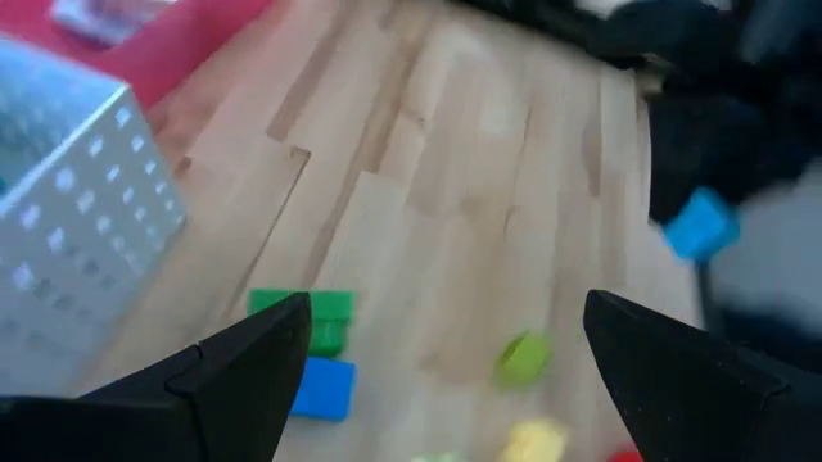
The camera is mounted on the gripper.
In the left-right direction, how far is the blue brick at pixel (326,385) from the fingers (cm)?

6.1 cm to the left.

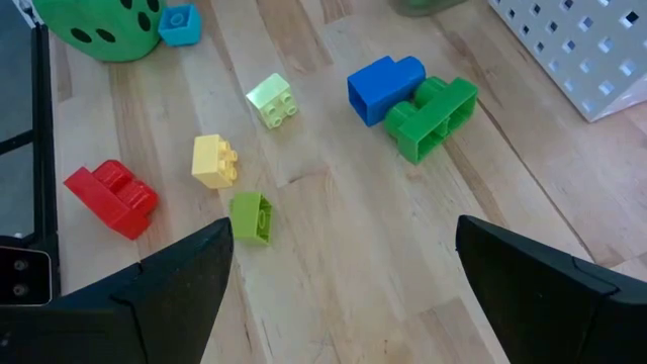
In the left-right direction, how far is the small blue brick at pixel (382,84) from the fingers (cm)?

3.4 cm to the right.

